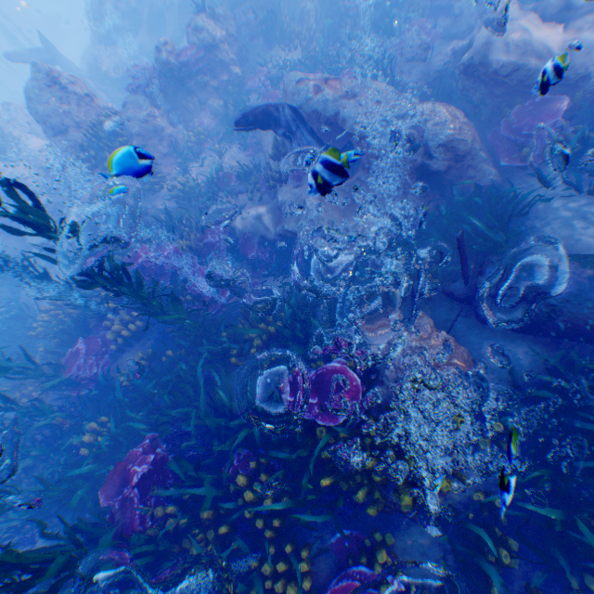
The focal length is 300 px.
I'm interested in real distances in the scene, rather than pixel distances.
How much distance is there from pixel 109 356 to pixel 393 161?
9459mm

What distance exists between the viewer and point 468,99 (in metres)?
8.00

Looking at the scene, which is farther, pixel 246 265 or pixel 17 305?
pixel 17 305

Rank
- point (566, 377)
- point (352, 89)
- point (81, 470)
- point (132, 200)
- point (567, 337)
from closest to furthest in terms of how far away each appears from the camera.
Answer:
point (566, 377) < point (567, 337) < point (81, 470) < point (352, 89) < point (132, 200)

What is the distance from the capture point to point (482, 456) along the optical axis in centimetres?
480

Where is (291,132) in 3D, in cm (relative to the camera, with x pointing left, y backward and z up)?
(13, -784, 435)

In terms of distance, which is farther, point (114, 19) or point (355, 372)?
point (114, 19)

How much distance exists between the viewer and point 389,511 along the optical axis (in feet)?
14.9

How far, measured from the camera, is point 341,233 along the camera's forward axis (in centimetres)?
768

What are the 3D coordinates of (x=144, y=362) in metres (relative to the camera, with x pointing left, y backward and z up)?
(4.12, -8.02, -1.77)

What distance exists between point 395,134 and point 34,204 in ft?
22.6

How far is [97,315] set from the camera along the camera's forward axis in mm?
9125

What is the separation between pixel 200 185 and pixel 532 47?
992 cm

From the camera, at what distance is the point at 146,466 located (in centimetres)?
532

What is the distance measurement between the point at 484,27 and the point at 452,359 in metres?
7.99

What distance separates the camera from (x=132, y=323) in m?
8.43

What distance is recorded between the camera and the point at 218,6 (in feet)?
48.9

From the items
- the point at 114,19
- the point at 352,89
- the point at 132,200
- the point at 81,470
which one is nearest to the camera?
the point at 81,470

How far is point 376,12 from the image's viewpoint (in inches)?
475

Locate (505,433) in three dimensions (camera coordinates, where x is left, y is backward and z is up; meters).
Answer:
(-3.35, -4.77, -2.20)

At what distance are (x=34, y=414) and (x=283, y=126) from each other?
32.2ft

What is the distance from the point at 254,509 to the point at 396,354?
342 cm

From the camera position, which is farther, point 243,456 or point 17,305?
point 17,305
